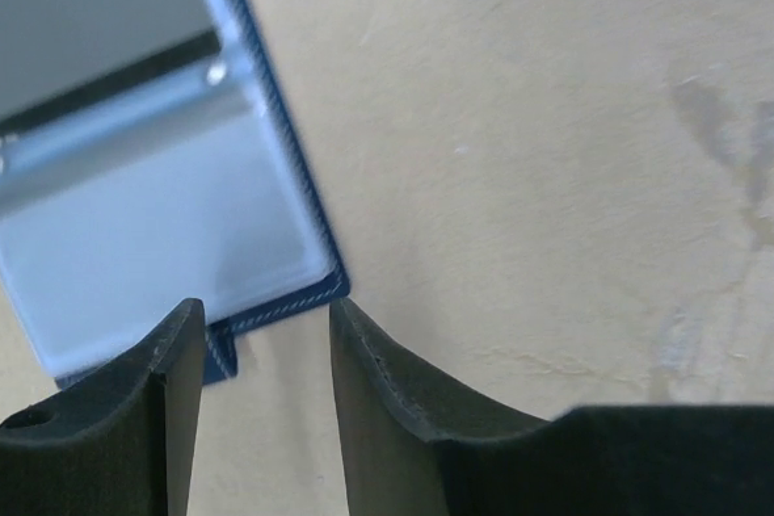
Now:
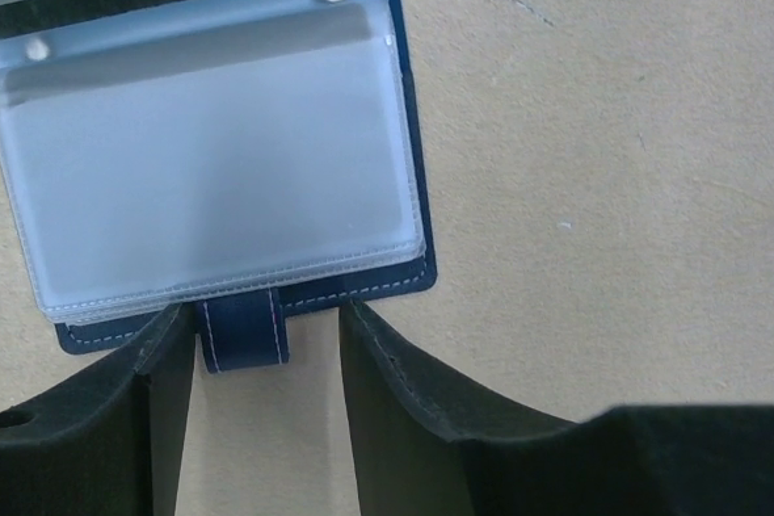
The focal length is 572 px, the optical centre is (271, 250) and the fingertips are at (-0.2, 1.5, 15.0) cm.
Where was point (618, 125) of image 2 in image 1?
[486, 52]
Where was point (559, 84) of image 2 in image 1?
[422, 29]
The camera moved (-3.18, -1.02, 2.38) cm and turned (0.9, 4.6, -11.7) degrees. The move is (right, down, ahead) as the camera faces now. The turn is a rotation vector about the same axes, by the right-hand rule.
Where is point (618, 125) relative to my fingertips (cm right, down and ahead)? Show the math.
In image 1: (486, 52)
Lens distortion: small
Without the rotation = (486, 52) rotated by (-0.9, -4.6, 11.7) degrees = (468, 109)
Shift in x = 468 − 618 = -150 px
Pixels from centre = 468 − 271 = 197 px
Depth = (focal length × move right − pixels from centre × move ahead) / shift = (572 × (-3.18) − 197 × 2.38) / (-150) = (-1818.96 − 468.86) / (-150) = -2287.82 / (-150) = 15.3 cm
Right of the camera = (x − centre x) × depth / focal length = (618 − 271) × 15.3 / 572 = 9.3 cm
Down from the camera = (y − centre y) × depth / focal length = (125 − 250) × 15.3 / 572 = -3.3 cm
From the fingertips = (right, down, depth) − fingertips = (9.3, -3.3, 15.3) − (-0.2, 1.5, 15.0) = (9.5, -4.8, 0.3) cm
Would the fingertips close on that exact spot? no
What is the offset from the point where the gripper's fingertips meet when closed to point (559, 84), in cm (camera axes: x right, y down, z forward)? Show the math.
In image 1: (422, 29)
Lens distortion: small
Without the rotation = (422, 29) rotated by (-0.9, -4.6, 11.7) degrees = (413, 73)
Shift in x = 413 − 559 = -146 px
Pixels from centre = 413 − 271 = 142 px
Depth = (focal length × move right − pixels from centre × move ahead) / shift = (572 × (-3.18) − 142 × 2.38) / (-146) = (-1818.96 − 337.96) / (-146) = -2156.92 / (-146) = 14.8 cm
Right of the camera = (x − centre x) × depth / focal length = (559 − 271) × 14.8 / 572 = 7.5 cm
Down from the camera = (y − centre y) × depth / focal length = (84 − 250) × 14.8 / 572 = -4.3 cm
From the fingertips = (right, down, depth) − fingertips = (7.5, -4.3, 14.8) − (-0.2, 1.5, 15.0) = (7.7, -5.8, -0.2) cm
Would the fingertips close on that exact spot? no
